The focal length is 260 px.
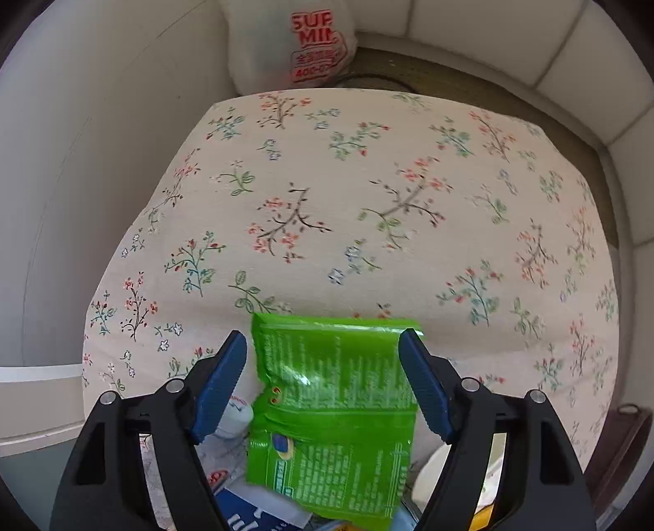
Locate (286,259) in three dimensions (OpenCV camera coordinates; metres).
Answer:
(-0.025, -0.004, 0.154)

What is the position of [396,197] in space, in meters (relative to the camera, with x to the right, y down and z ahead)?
(0.045, -0.044, 0.159)

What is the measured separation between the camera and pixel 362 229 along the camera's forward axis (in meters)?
0.15

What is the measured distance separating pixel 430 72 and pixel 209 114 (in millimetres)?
623

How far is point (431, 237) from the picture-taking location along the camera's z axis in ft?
0.50

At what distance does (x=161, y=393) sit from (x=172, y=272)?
0.11m

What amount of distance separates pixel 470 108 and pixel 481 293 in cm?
16.6

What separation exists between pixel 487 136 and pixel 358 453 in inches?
10.10

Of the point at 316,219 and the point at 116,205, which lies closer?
the point at 316,219

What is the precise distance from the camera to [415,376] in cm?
8.8

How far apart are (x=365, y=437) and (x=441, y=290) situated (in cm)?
9.8

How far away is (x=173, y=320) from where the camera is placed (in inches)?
5.99

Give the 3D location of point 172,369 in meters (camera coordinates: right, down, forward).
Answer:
(-0.109, 0.073, 0.145)

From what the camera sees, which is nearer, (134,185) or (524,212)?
(524,212)

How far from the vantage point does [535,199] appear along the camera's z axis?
15.6cm

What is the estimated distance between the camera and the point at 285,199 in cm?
16.2

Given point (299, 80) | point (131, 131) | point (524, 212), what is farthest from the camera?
point (299, 80)

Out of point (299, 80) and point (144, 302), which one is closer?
point (144, 302)

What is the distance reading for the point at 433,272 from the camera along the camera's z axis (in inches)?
5.83

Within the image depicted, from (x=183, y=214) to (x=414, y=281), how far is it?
16.6 centimetres

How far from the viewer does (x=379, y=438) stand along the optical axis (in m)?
0.12

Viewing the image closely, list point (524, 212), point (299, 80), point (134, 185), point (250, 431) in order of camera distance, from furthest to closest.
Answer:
point (299, 80), point (134, 185), point (524, 212), point (250, 431)

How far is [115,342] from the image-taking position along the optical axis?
0.15 m
